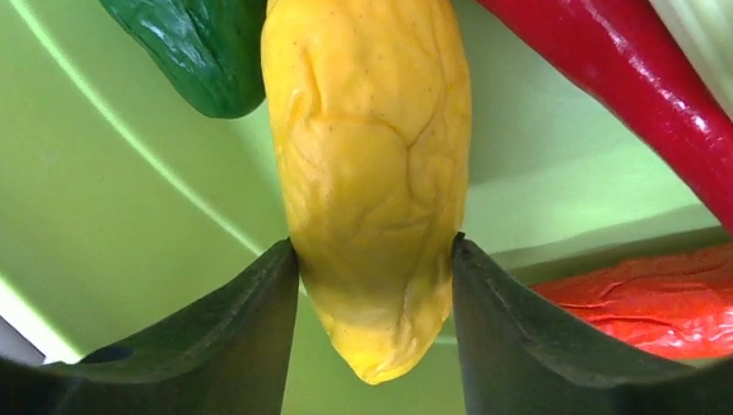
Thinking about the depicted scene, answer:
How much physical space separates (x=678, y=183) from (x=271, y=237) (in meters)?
0.118

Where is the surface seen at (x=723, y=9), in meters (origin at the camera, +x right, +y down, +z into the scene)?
(0.058, -0.032, 0.085)

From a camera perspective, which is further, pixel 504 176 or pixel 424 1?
pixel 504 176

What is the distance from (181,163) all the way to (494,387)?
0.095 metres

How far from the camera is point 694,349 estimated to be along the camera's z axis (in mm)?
148

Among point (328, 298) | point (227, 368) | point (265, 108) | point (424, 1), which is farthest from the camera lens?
point (265, 108)

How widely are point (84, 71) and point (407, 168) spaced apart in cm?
7.5

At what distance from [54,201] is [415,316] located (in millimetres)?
84

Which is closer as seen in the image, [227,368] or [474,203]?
[227,368]

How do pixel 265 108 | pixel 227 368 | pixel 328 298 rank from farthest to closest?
pixel 265 108 > pixel 328 298 > pixel 227 368

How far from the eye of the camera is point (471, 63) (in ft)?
0.459

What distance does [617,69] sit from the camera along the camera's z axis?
0.363 ft

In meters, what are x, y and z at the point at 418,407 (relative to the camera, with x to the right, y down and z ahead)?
(0.016, 0.062, 0.174)

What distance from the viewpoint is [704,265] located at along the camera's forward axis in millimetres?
148

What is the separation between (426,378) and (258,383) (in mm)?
91

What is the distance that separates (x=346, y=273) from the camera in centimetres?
12.7

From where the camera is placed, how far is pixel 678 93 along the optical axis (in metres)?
0.109

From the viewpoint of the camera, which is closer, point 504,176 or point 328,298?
point 328,298

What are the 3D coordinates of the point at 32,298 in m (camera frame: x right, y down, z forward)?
(-0.065, 0.018, 0.110)

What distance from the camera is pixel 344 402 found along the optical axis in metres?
0.171

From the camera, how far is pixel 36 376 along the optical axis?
42mm

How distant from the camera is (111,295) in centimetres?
12.4

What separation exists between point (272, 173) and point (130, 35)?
0.059m
